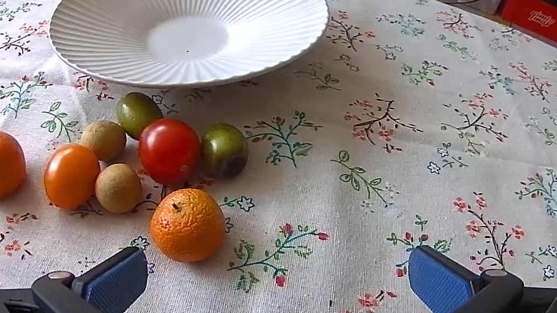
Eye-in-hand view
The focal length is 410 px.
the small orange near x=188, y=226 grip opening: 1.4 inches.
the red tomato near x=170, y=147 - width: 1.3 inches.
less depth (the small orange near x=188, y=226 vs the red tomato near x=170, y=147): The small orange.
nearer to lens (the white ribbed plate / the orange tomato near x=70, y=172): The orange tomato.
